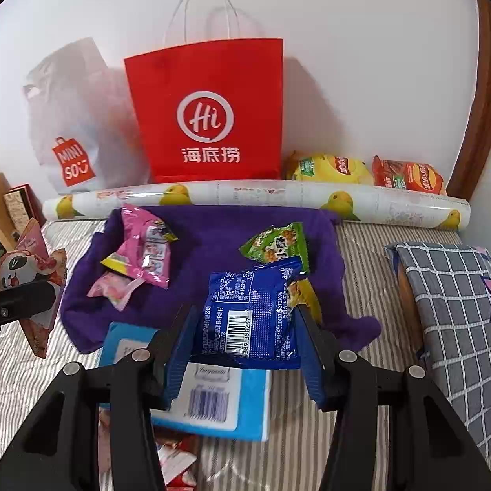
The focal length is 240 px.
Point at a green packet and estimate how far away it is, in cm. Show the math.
Location: (277, 244)
Edge pixels: (250, 259), (306, 246)
Size in the image = √((306 - 250)² + (259 - 246)²) = 57 px
True size ≈ 7.1 cm
Distance from the camera = focal length × true size / size in the image = 240 × 7.1 / 57 = 29.9 cm
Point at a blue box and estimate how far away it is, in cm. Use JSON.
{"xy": [201, 397], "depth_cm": 15.9}
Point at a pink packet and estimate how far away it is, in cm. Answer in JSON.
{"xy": [146, 252], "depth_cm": 29.2}
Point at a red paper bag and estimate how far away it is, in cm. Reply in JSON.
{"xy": [208, 110], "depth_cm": 30.2}
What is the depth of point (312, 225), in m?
0.33
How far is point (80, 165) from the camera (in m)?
0.34
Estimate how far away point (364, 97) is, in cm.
35.6
